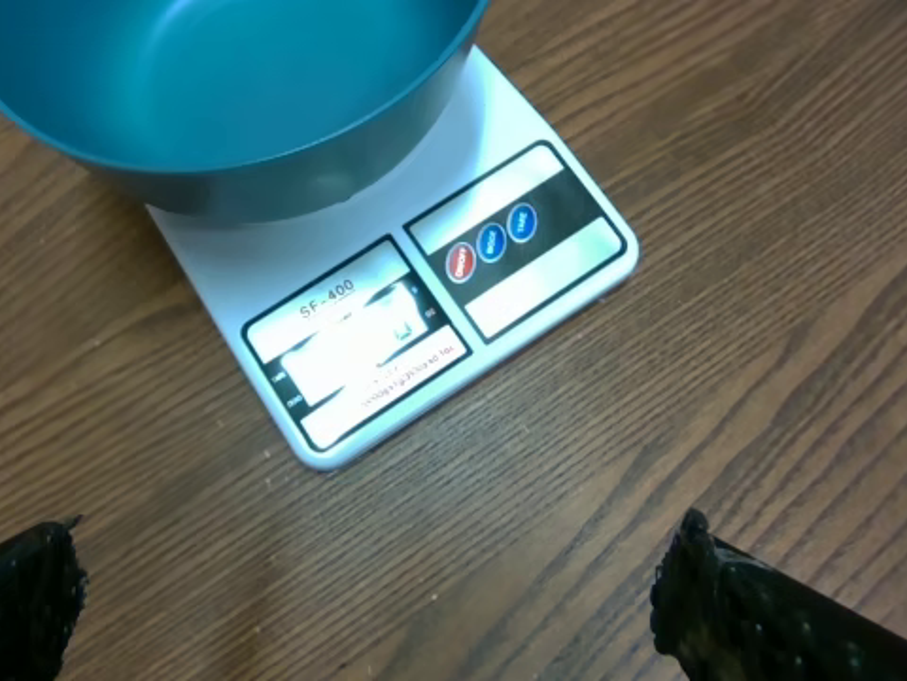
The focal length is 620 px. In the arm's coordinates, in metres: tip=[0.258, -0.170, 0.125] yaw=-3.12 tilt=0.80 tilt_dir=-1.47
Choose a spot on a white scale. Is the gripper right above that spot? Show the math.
White scale: at (397, 301)
Going straight down, the gripper lands at: (407, 558)
Error right in the image ≈ -0.002 m
Error up in the image ≈ 0.090 m
Image right, in the arm's axes = (cos(yaw), sin(yaw)) = (cos(-3.12), sin(-3.12)) = (-1.000, -0.022)
Image up, in the arm's axes = (-sin(yaw), cos(yaw)) = (0.022, -1.000)
Move = error right × image right + error up × image up = -0.002 × (-1.000, -0.022) + 0.090 × (0.022, -1.000) = (0.004, -0.090) m
Goal = tip + move = (0.258, -0.170) + (0.004, -0.090) = (0.262, -0.260) m
Distance to move = √(0.004² + (-0.090)²) = 0.090 m
Lined up (within 0.02 m)? 0.090 ≥ 0.02, so no
